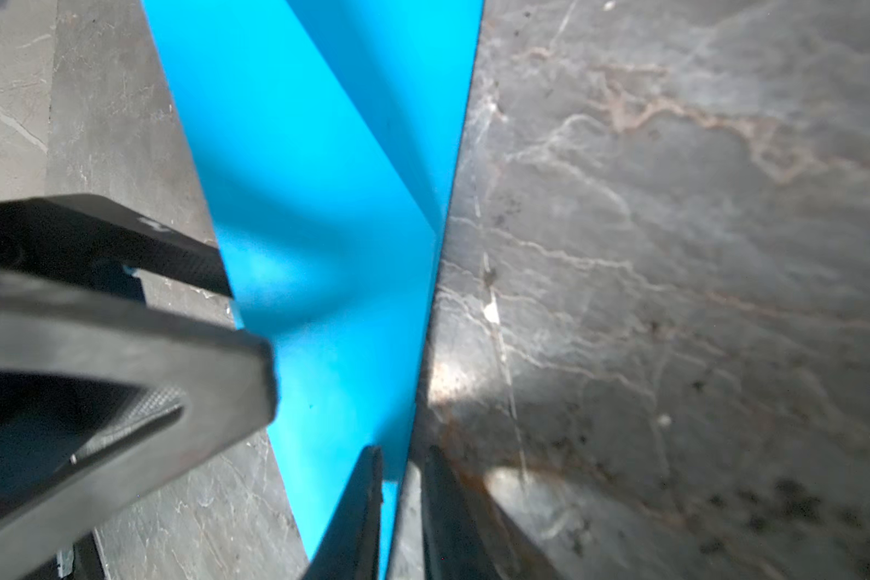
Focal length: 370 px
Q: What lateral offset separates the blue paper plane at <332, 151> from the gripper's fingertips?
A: Left 1.6 cm
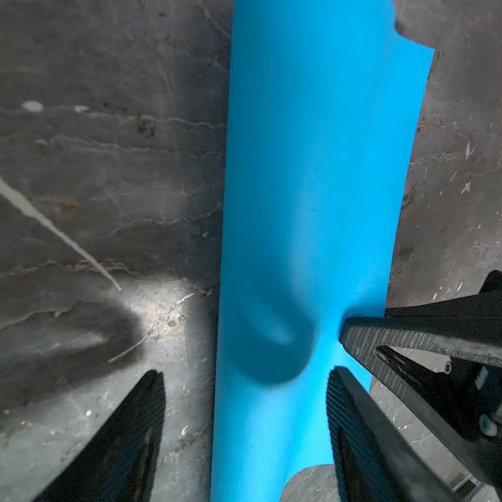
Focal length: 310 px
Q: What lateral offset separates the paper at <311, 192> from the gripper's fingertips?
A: Right 1.9 cm
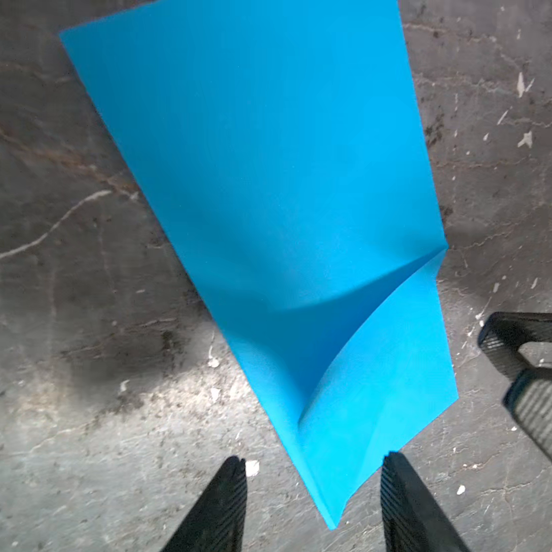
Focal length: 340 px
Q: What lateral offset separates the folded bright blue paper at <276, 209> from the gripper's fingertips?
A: Left 1.1 cm
